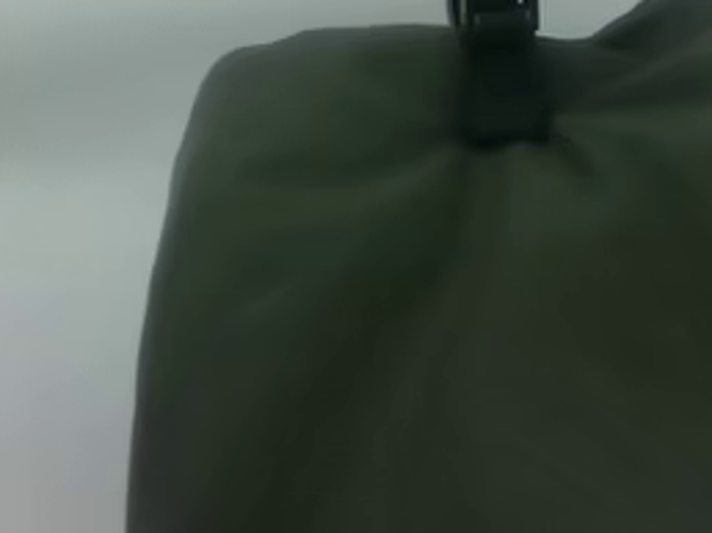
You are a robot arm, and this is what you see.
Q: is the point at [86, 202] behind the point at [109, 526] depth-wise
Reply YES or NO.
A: YES
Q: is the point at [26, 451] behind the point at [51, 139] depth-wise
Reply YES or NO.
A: NO
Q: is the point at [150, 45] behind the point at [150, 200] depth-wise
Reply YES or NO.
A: YES
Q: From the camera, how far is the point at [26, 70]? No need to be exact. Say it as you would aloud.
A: twenty-three inches
